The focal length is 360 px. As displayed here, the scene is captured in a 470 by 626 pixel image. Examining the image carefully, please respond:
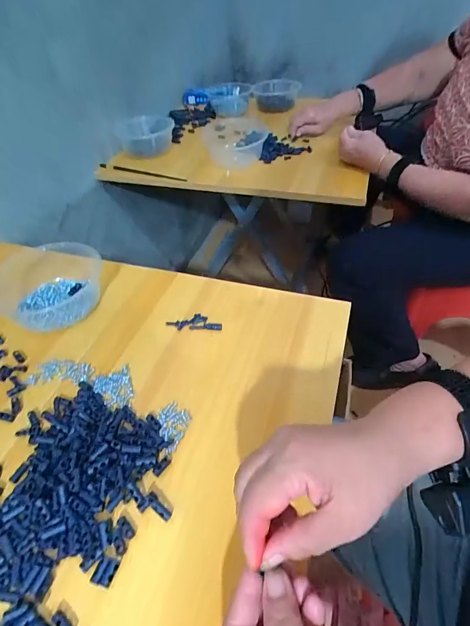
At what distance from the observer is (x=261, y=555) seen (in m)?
0.219

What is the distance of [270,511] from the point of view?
0.212 m

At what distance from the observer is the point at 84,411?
1.176 feet

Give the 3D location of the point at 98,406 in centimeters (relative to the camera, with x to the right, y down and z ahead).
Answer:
(-14.0, 9.6, 36.5)

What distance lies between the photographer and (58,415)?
361 millimetres

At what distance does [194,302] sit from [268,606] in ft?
1.094

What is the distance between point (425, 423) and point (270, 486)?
0.108m

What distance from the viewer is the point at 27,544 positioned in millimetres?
284

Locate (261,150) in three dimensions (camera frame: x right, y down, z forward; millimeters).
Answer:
(54, -339, 746)

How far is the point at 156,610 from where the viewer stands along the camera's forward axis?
25.9 cm

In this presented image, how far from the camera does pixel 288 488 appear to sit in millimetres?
208

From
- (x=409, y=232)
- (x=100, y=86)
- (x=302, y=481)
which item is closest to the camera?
(x=302, y=481)

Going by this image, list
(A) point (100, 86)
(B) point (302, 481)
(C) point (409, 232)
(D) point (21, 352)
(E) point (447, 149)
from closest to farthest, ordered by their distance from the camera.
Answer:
(B) point (302, 481) → (D) point (21, 352) → (E) point (447, 149) → (C) point (409, 232) → (A) point (100, 86)

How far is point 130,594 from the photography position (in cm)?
26.4

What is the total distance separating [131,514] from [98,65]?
46.67 inches

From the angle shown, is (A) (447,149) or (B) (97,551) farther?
(A) (447,149)

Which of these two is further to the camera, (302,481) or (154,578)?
(154,578)

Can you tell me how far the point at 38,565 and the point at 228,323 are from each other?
0.942ft

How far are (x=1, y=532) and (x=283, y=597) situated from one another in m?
0.235

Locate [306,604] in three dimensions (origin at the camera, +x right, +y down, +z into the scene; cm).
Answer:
(4.3, 17.4, 21.3)

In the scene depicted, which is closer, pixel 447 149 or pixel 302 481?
pixel 302 481

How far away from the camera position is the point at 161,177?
0.713m

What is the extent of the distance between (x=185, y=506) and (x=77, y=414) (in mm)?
141
